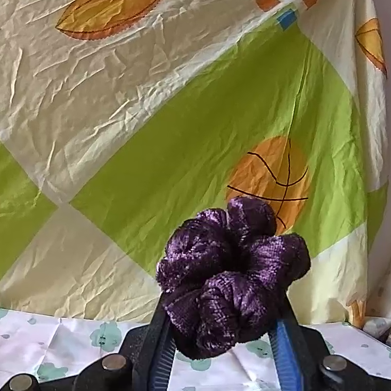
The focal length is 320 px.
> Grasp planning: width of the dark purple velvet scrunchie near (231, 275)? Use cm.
5.5 centimetres
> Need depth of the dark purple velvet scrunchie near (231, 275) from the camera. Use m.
0.104 metres
